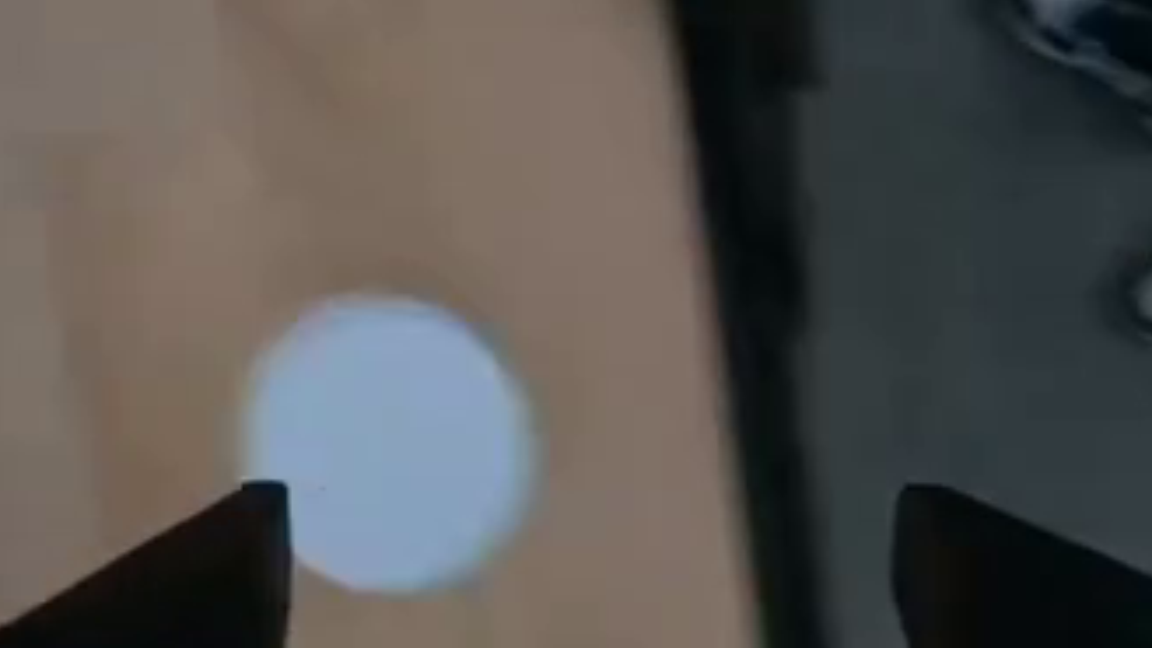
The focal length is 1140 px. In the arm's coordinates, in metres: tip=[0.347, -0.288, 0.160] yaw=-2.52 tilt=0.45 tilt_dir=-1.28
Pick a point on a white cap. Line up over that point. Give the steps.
White cap: pixel (390, 439)
Spot straight below the gripper: (502, 501)
Offset right in the image ≈ -0.018 m
Offset up in the image ≈ 0.009 m
Image right, in the arm's axes = (cos(yaw), sin(yaw)) = (cos(-2.52), sin(-2.52)) = (-0.813, -0.582)
Image up, in the arm's axes = (-sin(yaw), cos(yaw)) = (0.582, -0.813)
Move = offset right · image right + offset up · image up = -0.018 · (-0.813, -0.582) + 0.009 · (0.582, -0.813) = (0.020, 0.003) m
New position = tip + move = (0.347, -0.288) + (0.020, 0.003) = (0.367, -0.285) m
Distance to move = √(0.020² + 0.003²) = 0.02022 m
Already lined up (within 0.02 m)? 0.02022 ≥ 0.02, so no
